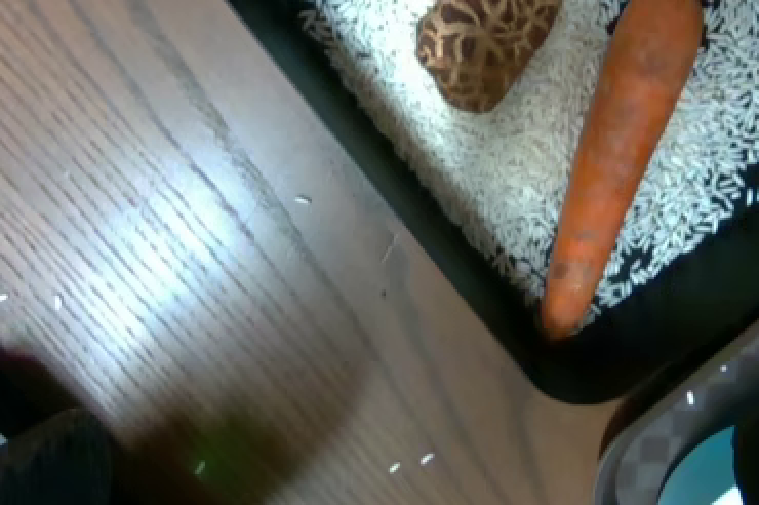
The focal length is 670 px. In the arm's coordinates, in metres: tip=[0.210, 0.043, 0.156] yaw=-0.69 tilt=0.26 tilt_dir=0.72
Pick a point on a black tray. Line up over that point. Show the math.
Black tray: at (653, 337)
Where the gripper would land: (403, 216)
Offset right in the image: about 0.094 m
Offset up in the image: about -0.045 m
Image right, in the arm's axes = (cos(yaw), sin(yaw)) = (cos(-0.69), sin(-0.69)) = (0.771, -0.637)
Image up, in the arm's axes = (-sin(yaw), cos(yaw)) = (0.637, 0.771)
Move = offset right * image right + offset up * image up = 0.094 * (0.771, -0.637) + (-0.045) * (0.637, 0.771) = (0.044, -0.095) m
Target = tip + move = (0.210, 0.043) + (0.044, -0.095) = (0.254, -0.052) m
Length of the move = sqrt(0.044^2 + (-0.095)^2) = 0.105 m
Lined up before the move (within 0.02 m)? 0.105 >= 0.02, so no
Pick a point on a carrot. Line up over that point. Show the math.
Carrot: at (657, 31)
Where the gripper would land: (403, 216)
Offset right in the image: about 0.082 m
Offset up in the image: about 0.065 m
Image right, in the arm's axes = (cos(yaw), sin(yaw)) = (cos(-0.69), sin(-0.69)) = (0.771, -0.637)
Image up, in the arm's axes = (-sin(yaw), cos(yaw)) = (0.637, 0.771)
Move = offset right * image right + offset up * image up = 0.082 * (0.771, -0.637) + 0.065 * (0.637, 0.771) = (0.105, -0.002) m
Target = tip + move = (0.210, 0.043) + (0.105, -0.002) = (0.315, 0.041) m
Length of the move = sqrt(0.105^2 + (-0.002)^2) = 0.105 m
Lined up before the move (within 0.02 m)? 0.105 >= 0.02, so no
